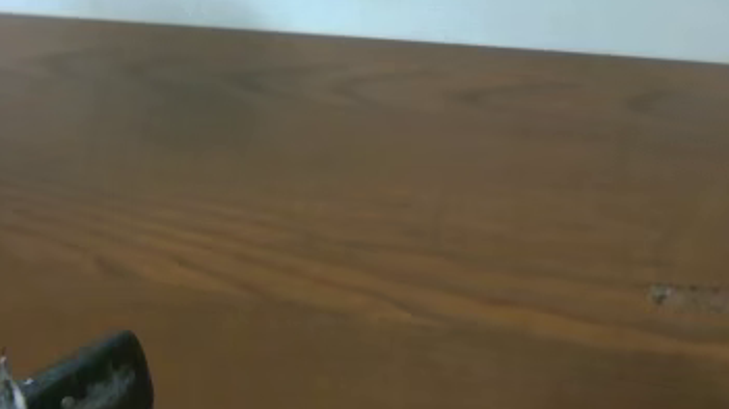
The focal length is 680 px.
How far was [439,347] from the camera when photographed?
33.0 cm

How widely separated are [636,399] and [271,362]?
170 millimetres

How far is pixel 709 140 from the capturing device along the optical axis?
0.45 m

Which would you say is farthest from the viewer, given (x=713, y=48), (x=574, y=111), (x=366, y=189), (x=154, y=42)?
(x=154, y=42)

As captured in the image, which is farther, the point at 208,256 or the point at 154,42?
the point at 154,42

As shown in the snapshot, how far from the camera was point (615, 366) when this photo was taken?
1.005 feet

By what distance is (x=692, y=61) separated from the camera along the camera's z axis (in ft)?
1.83

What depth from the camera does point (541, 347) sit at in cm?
32.2

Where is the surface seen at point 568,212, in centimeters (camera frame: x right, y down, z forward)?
(12.5, 0.6, 40.3)

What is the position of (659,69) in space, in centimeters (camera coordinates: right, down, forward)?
(25.6, -11.6, 54.8)

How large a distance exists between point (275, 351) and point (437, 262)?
0.10 m

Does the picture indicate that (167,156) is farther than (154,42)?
No

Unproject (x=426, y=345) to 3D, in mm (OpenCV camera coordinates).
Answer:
(31, 68, 333)

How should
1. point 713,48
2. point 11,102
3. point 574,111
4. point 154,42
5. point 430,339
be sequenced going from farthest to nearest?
point 154,42
point 11,102
point 713,48
point 574,111
point 430,339

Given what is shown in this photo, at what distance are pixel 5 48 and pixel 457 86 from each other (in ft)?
1.49

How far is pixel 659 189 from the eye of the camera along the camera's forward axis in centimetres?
41.0

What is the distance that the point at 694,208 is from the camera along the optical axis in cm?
39.0

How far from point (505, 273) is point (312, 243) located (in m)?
0.12

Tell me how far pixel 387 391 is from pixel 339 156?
0.21 m

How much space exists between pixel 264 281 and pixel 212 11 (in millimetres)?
411

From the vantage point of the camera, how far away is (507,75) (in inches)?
22.14

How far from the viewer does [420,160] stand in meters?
0.47

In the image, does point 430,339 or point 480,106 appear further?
point 480,106
